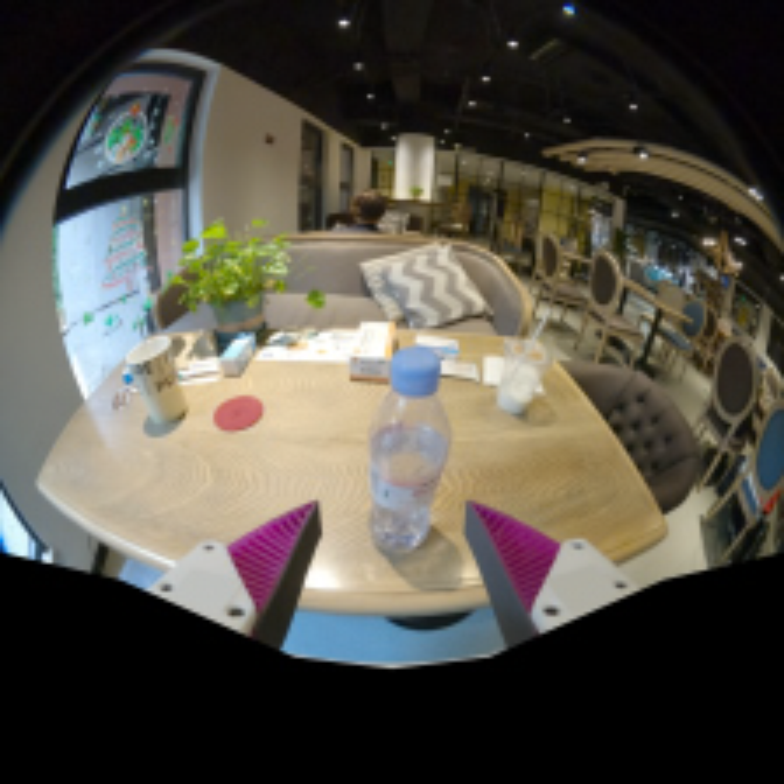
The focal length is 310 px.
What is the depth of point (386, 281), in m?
1.369
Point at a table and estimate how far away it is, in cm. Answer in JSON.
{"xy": [211, 474], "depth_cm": 35.1}
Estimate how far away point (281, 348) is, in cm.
64.7
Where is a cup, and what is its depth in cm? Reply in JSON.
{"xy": [519, 383], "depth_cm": 47.7}
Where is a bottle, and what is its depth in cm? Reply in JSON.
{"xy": [411, 456], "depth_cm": 21.0}
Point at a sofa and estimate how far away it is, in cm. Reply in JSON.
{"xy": [341, 278], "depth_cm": 155.2}
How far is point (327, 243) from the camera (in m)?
1.499
